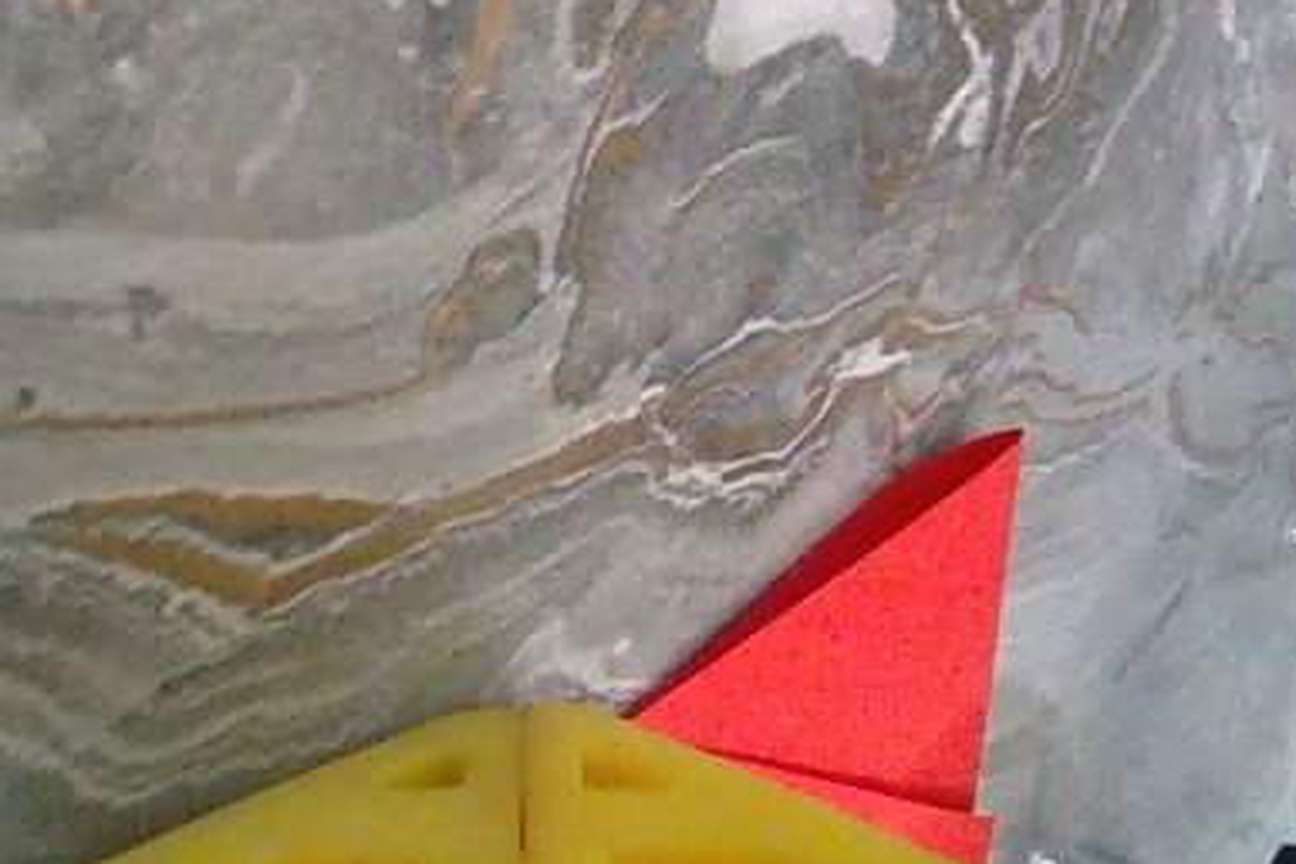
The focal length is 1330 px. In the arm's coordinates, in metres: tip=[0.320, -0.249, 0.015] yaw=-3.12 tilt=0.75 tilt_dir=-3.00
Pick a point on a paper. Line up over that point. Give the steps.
Paper: at (885, 639)
Going straight down, the gripper lands at: (499, 772)
Gap right in the picture ≈ 0.043 m
Gap up in the picture ≈ -0.007 m (measured parallel to the ground, though from here the point appears above the landing spot)
Picture right, in the arm's axes = (cos(yaw), sin(yaw)) = (cos(-3.12), sin(-3.12)) = (-1.000, -0.022)
Picture up, in the arm's axes = (-sin(yaw), cos(yaw)) = (0.022, -1.000)
Move = gap right × picture right + gap up × picture up = 0.043 × (-1.000, -0.022) + (-0.007) × (0.022, -1.000) = (-0.043, 0.006) m
Goal = tip + move = (0.320, -0.249) + (-0.043, 0.006) = (0.277, -0.243) m
Distance to move = √((-0.043)² + 0.006²) = 0.043 m
Lined up before the move (within 0.02 m)? 0.043 ≥ 0.02, so no
